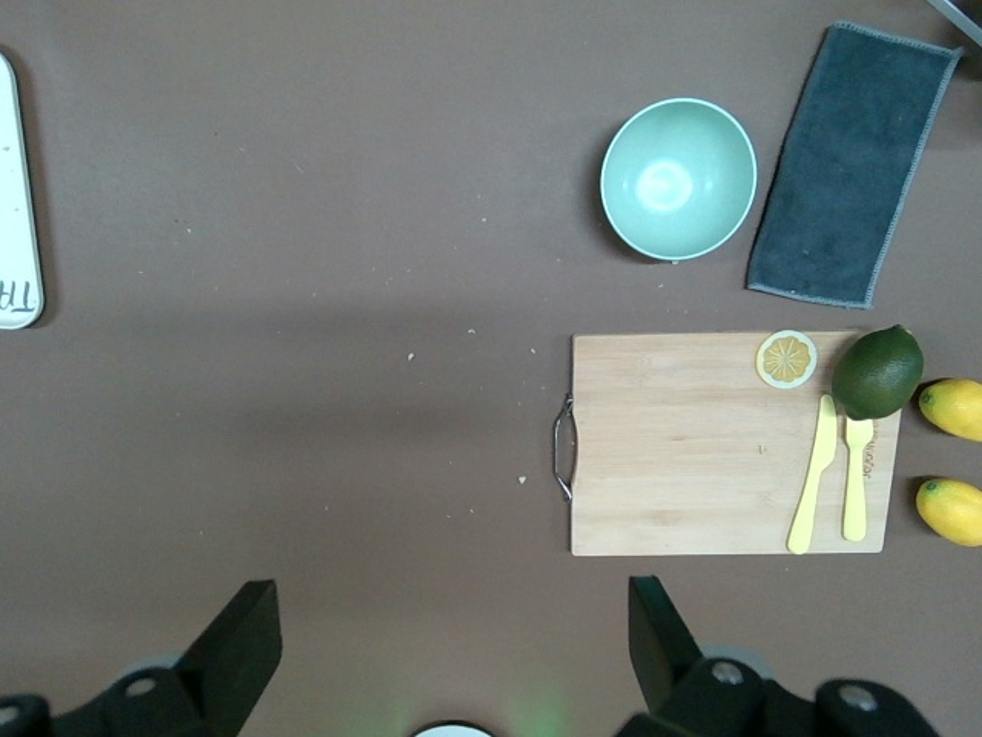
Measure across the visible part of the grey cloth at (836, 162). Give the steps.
Real span ~ 12.4 cm
Opposite edges: (785, 144), (908, 188)
Span in pixels = sqrt((908 - 785)**2 + (188 - 144)**2) = 131 px
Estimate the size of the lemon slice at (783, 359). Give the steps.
Real span ~ 5.8 cm
Opposite edges: (757, 359), (817, 359)
Span in pixels = 817 - 757 = 60 px
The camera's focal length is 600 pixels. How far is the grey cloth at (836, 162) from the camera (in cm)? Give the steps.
Distance = focal length * real span / span in pixels = 600 * 12.4 / 131 = 56.8 cm
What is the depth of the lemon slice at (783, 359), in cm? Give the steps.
Distance = focal length * real span / span in pixels = 600 * 5.8 / 60 = 58.0 cm
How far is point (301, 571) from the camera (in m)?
0.654
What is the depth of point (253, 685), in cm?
13.3
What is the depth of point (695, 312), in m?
0.580
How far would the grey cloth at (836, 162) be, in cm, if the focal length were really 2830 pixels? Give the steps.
Distance = focal length * real span / span in pixels = 2830 * 12.4 / 131 = 267.9 cm
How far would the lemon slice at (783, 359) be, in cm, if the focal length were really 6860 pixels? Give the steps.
Distance = focal length * real span / span in pixels = 6860 * 5.8 / 60 = 663.1 cm
